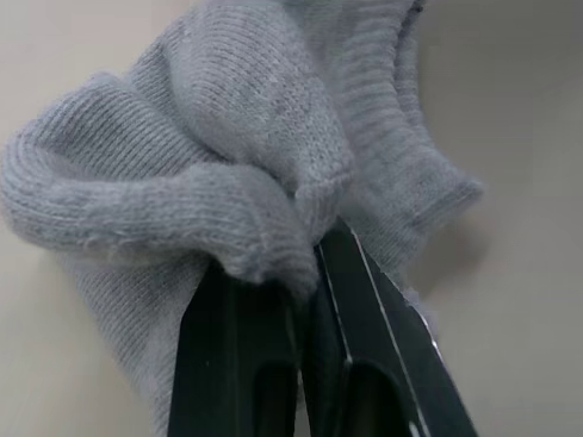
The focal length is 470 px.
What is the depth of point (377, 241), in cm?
9.1
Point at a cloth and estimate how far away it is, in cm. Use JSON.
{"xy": [266, 120], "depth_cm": 7.9}
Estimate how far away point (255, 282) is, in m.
0.06
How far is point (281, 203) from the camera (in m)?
0.07
